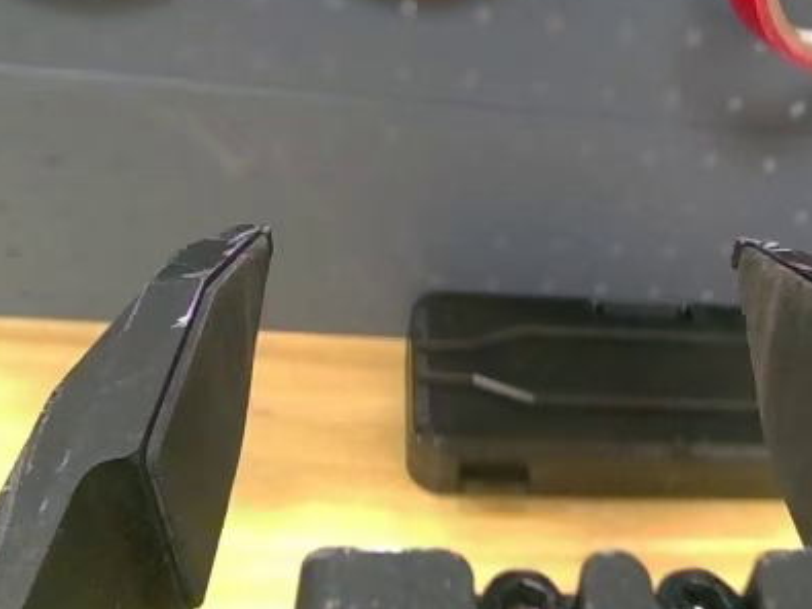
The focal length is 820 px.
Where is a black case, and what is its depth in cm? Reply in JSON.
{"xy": [539, 396], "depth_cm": 31.7}
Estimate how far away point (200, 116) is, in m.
0.291
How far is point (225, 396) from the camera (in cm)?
10.1
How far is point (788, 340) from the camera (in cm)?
10.7
